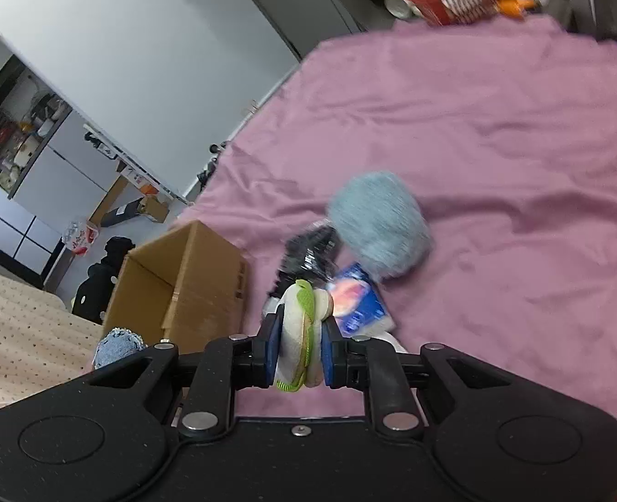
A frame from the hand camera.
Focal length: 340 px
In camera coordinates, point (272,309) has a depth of thirty-three centimetres.
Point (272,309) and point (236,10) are one hundred fifty centimetres apart.
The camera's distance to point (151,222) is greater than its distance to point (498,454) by one hundred sixty-one centimetres.
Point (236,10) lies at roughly one hundred twenty-four centimetres from the camera.
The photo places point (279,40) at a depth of one hundred forty-four centimetres.
